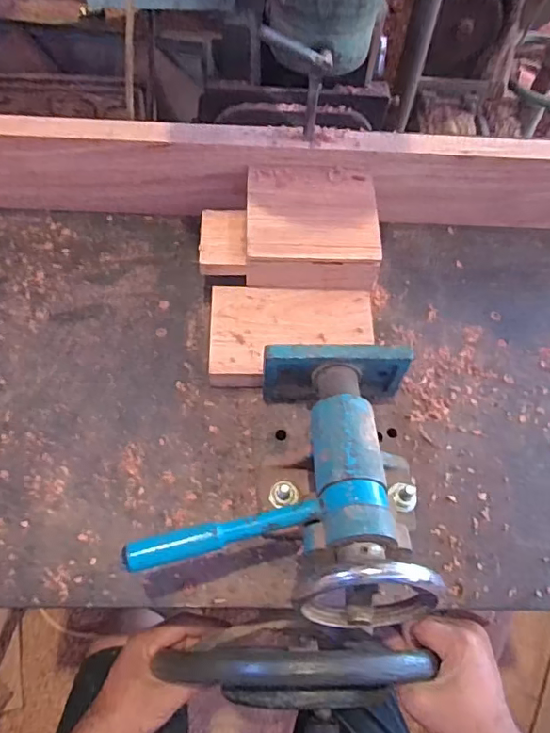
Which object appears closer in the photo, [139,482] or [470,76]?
[139,482]

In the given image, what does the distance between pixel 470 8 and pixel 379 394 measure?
902 mm

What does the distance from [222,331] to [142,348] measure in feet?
0.284

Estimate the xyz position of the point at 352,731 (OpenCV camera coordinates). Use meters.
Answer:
(0.082, 0.387, 0.562)

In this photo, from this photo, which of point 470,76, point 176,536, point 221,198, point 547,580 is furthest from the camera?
point 470,76

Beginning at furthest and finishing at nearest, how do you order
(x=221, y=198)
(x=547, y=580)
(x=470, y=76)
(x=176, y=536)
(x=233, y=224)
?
1. (x=470, y=76)
2. (x=221, y=198)
3. (x=233, y=224)
4. (x=547, y=580)
5. (x=176, y=536)

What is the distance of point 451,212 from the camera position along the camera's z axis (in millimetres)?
598

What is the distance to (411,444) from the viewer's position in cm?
49.1

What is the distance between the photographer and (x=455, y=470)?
1.578ft

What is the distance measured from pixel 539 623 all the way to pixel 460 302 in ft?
2.405

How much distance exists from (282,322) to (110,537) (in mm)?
249

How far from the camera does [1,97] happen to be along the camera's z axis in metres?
1.007

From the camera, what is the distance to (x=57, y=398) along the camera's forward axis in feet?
1.653

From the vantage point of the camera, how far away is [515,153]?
550 mm

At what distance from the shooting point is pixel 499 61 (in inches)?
42.55

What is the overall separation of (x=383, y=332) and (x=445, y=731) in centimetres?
34.1

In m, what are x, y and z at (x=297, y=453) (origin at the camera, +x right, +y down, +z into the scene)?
(0.019, 0.074, 0.453)

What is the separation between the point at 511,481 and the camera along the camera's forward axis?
0.479 meters

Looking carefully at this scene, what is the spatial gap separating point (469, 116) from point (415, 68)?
0.475m

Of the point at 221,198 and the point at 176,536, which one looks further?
the point at 221,198

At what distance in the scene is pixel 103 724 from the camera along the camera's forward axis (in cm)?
45.9

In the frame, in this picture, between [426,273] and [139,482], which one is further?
[426,273]

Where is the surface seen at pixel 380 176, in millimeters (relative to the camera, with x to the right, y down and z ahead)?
(109, -195, 545)
